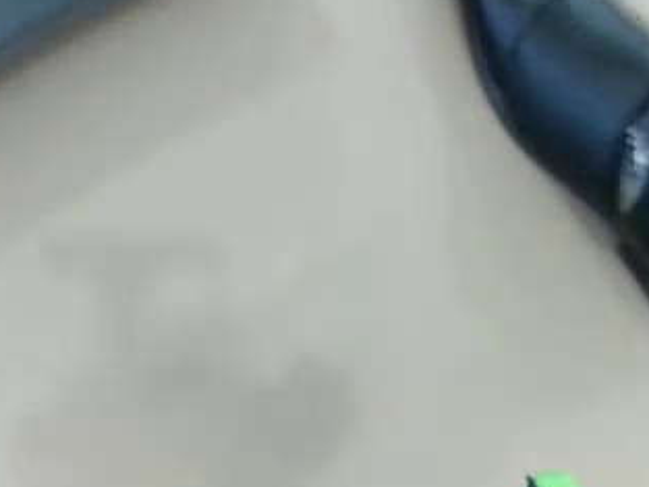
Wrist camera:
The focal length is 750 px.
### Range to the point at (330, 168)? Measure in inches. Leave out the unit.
14.8

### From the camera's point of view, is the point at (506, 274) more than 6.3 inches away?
yep

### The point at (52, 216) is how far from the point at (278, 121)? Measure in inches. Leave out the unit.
4.7

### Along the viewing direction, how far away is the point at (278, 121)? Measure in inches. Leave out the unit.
14.6

